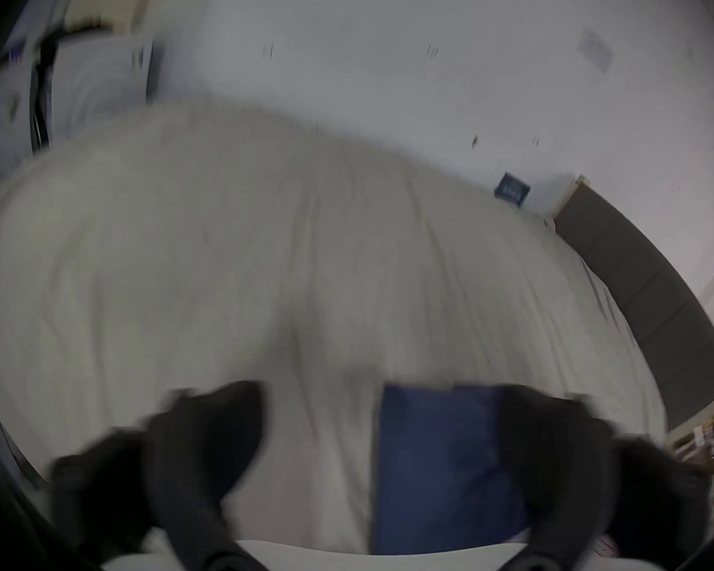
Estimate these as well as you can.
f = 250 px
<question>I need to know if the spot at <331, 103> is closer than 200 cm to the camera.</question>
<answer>Yes</answer>
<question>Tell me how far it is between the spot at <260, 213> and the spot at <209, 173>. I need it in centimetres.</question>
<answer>~16.3 cm</answer>
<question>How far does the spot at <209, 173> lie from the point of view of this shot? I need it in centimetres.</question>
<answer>~39.4 cm</answer>
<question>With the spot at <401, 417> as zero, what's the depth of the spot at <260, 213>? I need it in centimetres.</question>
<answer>~13.7 cm</answer>
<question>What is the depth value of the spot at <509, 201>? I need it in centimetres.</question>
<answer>~108.0 cm</answer>
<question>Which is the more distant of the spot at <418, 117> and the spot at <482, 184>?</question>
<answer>The spot at <482, 184></answer>
